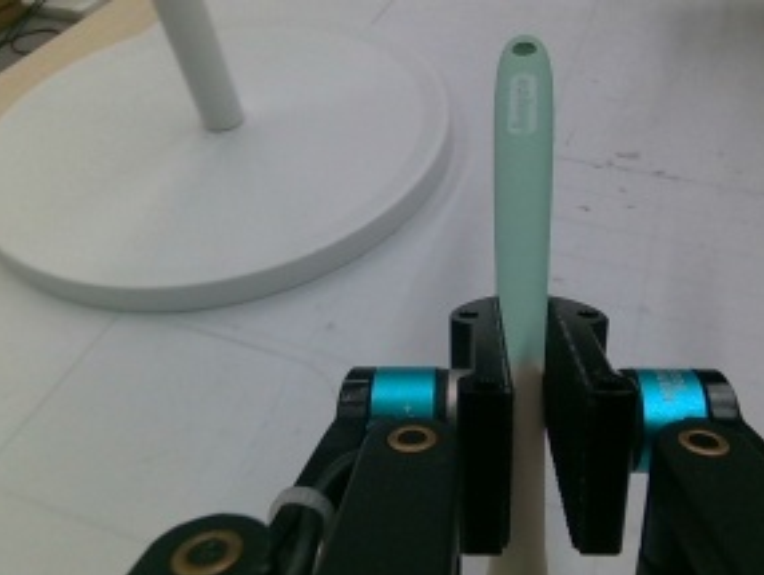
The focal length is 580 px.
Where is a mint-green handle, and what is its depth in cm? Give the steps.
Location: (524, 86)
Opposite edges: (495, 201), (548, 201)
Span in the image = 548 - 495 = 53 px
True span ≈ 1.0 cm
Distance = focal length · true span / span in the image = 580 · 1.0 / 53 = 10.9 cm
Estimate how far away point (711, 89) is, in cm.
29.9
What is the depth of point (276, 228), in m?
0.219
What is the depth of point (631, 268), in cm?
21.8
